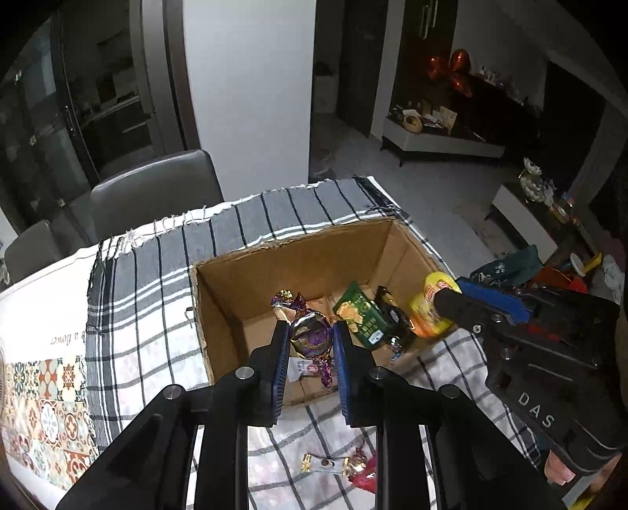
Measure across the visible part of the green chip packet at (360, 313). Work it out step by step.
Physical size ≈ 8.7 cm
Edges: (343, 294), (384, 341)
Size in the image = √((384 - 343)² + (341 - 294)²) = 62 px
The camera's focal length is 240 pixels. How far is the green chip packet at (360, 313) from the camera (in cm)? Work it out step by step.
Depth = focal length × physical size / size in the image = 240 × 8.7 / 62 = 33.7 cm
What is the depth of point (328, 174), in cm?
169.3
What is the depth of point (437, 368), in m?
0.306
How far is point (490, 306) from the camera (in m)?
0.102
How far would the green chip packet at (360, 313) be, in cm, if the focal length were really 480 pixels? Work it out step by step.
Depth = focal length × physical size / size in the image = 480 × 8.7 / 62 = 67.4 cm
